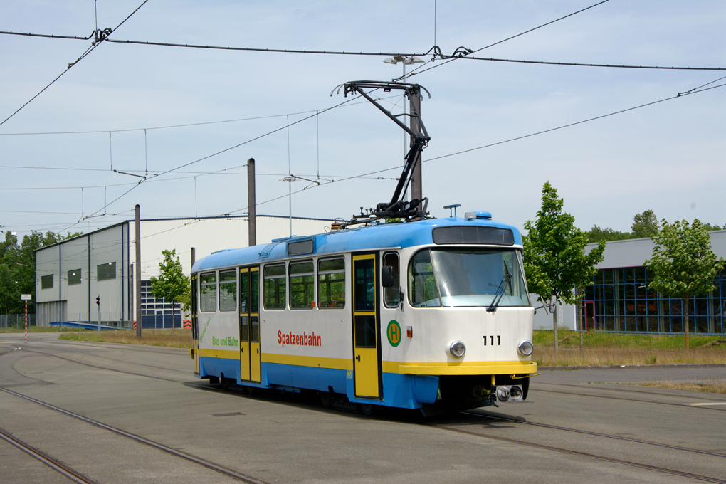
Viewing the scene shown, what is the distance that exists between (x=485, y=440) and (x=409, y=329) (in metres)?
2.13

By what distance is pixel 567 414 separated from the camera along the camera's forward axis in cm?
1168

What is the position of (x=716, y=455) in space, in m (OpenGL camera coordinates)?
(3.85, -2.33, -8.23)

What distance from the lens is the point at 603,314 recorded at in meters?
49.0

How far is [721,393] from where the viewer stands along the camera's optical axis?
15.1 meters

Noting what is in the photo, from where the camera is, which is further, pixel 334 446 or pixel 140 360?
pixel 140 360

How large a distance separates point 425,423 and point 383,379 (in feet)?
3.01

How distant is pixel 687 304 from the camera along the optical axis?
32250 mm

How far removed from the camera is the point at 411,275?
36.4 feet

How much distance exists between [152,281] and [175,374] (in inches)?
1544

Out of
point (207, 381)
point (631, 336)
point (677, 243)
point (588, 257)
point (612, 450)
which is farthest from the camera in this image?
point (631, 336)

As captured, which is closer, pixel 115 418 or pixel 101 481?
pixel 101 481

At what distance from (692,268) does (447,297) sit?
25586mm

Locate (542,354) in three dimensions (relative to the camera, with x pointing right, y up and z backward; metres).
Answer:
(6.05, -3.79, -25.58)

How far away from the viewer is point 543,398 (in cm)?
1417

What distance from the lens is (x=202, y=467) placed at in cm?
805

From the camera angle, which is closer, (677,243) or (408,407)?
(408,407)

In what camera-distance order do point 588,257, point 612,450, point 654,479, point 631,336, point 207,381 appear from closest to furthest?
1. point 654,479
2. point 612,450
3. point 207,381
4. point 588,257
5. point 631,336

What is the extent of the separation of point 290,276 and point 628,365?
12.5 meters

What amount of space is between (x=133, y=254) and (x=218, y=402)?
66.6 metres

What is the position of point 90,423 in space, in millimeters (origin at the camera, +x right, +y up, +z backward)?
(-4272, -2835, -11836)

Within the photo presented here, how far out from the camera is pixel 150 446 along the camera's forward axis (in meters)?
9.47

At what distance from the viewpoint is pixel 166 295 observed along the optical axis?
5888 centimetres
